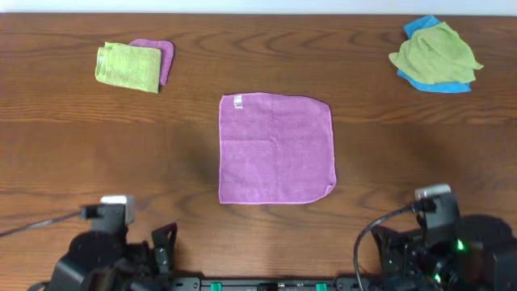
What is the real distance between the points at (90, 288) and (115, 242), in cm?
5.5
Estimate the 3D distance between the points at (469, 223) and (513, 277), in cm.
6.6
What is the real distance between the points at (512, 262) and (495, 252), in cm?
2.3
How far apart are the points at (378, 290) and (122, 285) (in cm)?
46.4
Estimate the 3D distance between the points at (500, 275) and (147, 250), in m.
0.427
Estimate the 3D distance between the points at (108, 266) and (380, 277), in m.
0.509
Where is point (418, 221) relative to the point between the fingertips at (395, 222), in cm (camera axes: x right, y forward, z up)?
4.1, 0.8, 0.1
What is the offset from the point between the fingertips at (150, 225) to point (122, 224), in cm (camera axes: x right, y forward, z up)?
-4.6, -0.4, 0.2
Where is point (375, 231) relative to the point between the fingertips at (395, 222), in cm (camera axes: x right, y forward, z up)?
-4.1, -2.3, -0.9
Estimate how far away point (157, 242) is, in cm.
53.9
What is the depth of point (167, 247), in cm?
53.5
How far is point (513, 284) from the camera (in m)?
0.390
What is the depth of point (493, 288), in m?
0.392
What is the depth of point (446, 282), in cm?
46.6
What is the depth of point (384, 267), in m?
0.540
